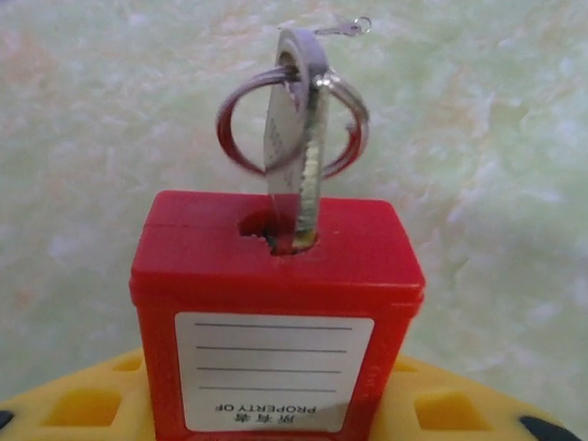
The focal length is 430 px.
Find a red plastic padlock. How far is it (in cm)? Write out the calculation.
Location: (270, 349)
Opposite edges: (140, 319), (406, 331)
Size in pixels = √((406 − 140)² + (331 − 319)²) = 266 px
True size ≈ 3.7 cm
Depth = focal length × true size / size in pixels = 430 × 3.7 / 266 = 6.0 cm
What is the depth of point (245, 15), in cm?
41.9
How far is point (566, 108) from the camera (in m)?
0.35
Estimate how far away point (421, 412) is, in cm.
6.7
